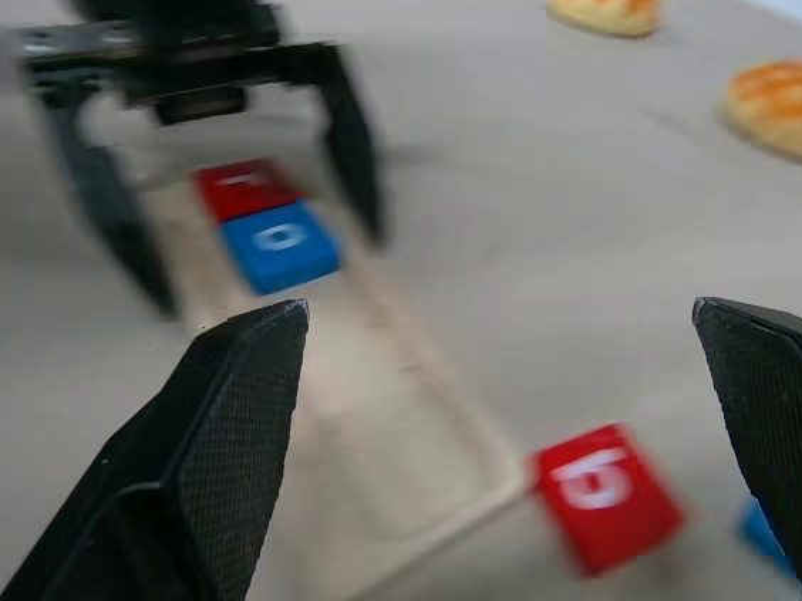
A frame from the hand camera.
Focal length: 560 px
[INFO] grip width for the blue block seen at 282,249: 3 centimetres
